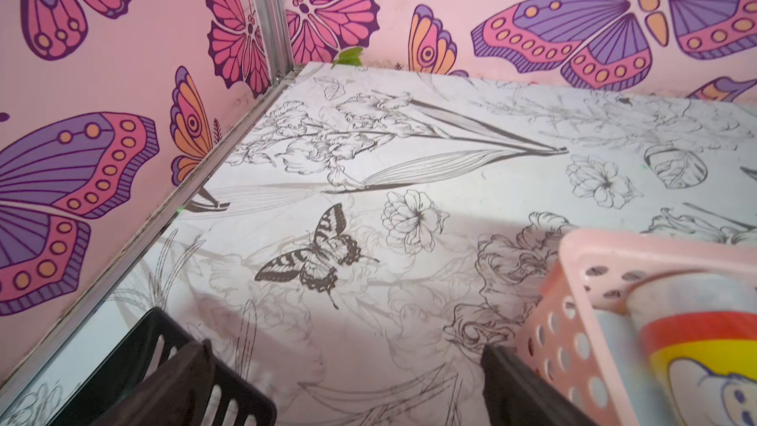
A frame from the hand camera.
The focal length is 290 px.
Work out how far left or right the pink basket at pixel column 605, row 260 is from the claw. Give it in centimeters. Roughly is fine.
right: 11 centimeters
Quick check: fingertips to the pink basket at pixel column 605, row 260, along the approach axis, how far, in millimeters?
38 millimeters
